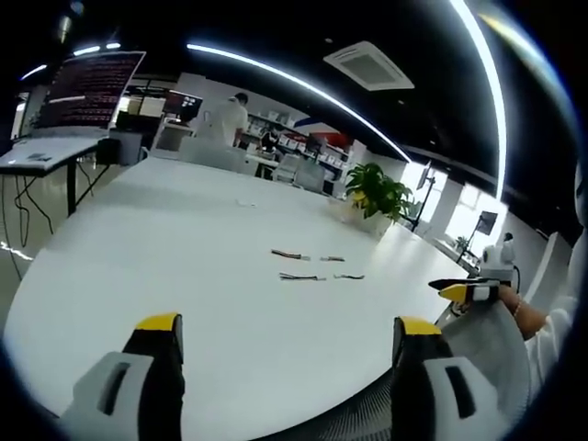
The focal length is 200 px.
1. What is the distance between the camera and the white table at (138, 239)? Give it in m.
0.26 m
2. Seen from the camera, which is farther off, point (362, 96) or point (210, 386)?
Point (362, 96)
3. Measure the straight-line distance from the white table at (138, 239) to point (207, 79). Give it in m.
6.05 m
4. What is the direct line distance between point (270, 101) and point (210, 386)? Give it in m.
6.33 m
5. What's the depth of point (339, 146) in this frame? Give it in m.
6.09 m
